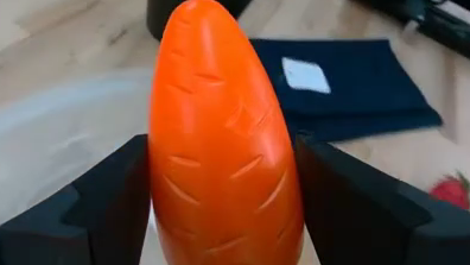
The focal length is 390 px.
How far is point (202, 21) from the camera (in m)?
0.096
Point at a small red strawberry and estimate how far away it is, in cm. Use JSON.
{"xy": [455, 188], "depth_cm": 31.8}
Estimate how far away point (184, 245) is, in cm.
8.6
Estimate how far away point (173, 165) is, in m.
0.087
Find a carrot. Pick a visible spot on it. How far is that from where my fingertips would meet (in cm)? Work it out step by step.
Where the fingertips would meet: pixel (221, 152), depth ≈ 11.0 cm
Carrot: pixel (227, 206), depth ≈ 8.2 cm
Forward = object depth − fingertip depth = 8.2 − 11.0 = -2.8 cm
Right of the fingertips ≈ -0.1 cm
Down from the fingertips ≈ 0.7 cm
Straight-line distance = √(forward² + right² + down²) = √((-2.8)² + (-0.1)² + 0.7²) = 2.9 cm
